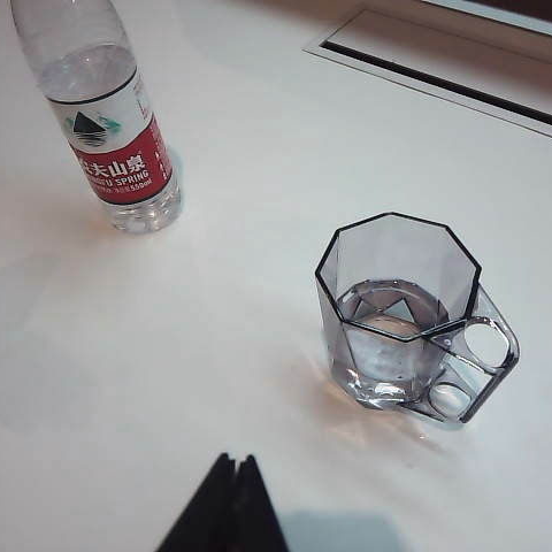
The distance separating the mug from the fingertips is 10 inches.
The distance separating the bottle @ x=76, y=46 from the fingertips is 11 inches.
